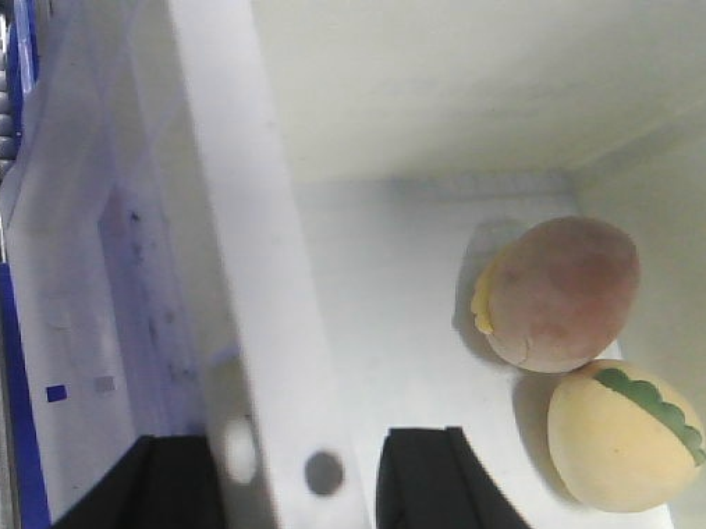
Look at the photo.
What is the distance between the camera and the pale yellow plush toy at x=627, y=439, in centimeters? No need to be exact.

approximately 34 cm

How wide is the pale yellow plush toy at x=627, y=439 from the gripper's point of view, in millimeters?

approximately 73 mm

